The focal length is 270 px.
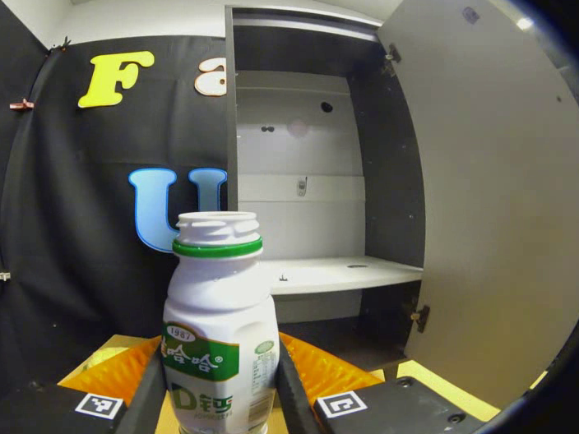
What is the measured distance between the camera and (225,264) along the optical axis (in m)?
0.100

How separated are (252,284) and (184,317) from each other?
3.2 cm

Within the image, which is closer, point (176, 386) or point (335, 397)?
point (335, 397)

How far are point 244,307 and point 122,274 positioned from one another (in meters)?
0.331

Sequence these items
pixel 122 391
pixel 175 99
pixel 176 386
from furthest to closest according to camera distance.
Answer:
pixel 175 99, pixel 176 386, pixel 122 391

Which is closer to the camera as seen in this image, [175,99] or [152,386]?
[152,386]

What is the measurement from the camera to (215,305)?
0.310 ft

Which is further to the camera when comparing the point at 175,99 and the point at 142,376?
the point at 175,99

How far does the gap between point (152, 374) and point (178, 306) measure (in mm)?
40

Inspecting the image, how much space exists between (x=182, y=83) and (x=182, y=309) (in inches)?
16.76

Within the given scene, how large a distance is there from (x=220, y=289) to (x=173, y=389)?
67mm

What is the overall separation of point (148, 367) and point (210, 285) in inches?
2.15

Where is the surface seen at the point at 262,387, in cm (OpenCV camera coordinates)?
(-0.6, 9.4, 10.3)

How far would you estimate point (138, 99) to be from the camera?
0.342m

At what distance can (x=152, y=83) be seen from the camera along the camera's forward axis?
13.68 inches

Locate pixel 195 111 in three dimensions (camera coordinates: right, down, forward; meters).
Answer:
(-0.142, -0.195, 0.371)

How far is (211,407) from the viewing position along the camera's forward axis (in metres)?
0.089

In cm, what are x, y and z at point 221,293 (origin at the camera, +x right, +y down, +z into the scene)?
(-2.6, 3.5, 9.7)

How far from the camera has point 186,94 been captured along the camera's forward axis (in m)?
0.367

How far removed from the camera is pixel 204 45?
37.8cm

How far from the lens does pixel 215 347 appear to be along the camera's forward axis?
0.293 feet

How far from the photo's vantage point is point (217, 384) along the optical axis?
8.8cm

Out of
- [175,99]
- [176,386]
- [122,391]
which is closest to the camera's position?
[122,391]
